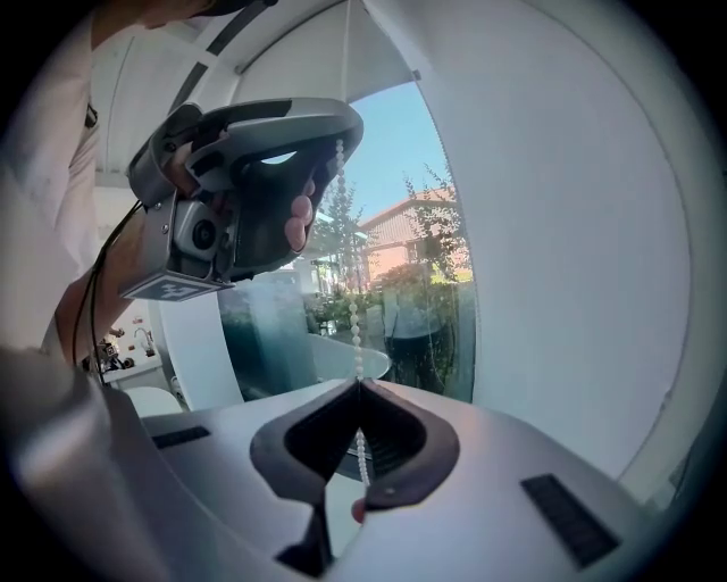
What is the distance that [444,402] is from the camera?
0.071 m

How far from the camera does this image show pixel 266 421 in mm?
55

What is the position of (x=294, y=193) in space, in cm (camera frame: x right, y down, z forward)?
(-3.9, -5.8, 8.8)

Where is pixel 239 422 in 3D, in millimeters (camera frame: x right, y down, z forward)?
(-49, 51, 50)

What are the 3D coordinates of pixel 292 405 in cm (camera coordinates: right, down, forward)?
(-3.4, 5.4, 7.1)

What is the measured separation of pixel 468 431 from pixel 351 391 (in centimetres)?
6.5

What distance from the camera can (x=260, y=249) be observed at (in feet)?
0.318

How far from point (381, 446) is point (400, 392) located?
0.035m

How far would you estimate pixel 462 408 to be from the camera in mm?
64

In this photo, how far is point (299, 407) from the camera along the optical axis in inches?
2.72

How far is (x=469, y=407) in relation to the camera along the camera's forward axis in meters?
0.064

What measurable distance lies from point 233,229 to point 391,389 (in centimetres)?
13.5

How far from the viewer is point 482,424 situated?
0.051m

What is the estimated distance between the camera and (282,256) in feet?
0.342

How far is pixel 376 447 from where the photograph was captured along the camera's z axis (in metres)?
0.081
